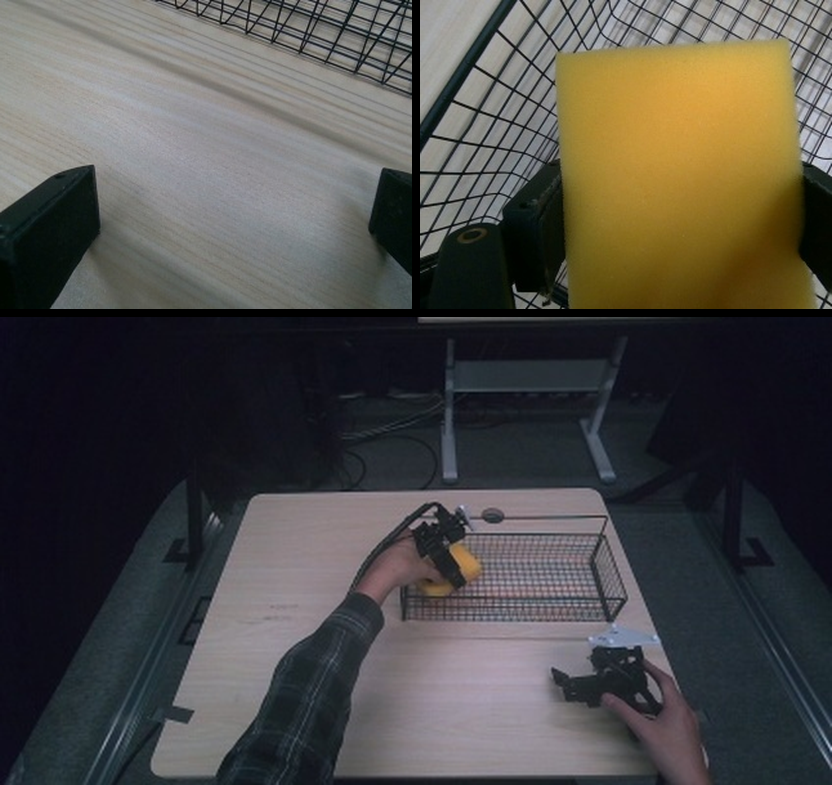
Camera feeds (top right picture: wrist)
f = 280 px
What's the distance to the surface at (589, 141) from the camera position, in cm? Approx. 8.0 cm.
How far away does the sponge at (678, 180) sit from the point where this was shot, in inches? Approx. 3.1 in.
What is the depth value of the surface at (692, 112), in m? Approx. 0.077 m.
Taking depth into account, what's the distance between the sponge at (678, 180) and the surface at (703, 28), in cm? Approx. 11.8 cm.
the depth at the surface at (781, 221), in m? Approx. 0.077 m.
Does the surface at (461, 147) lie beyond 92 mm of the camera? Yes.
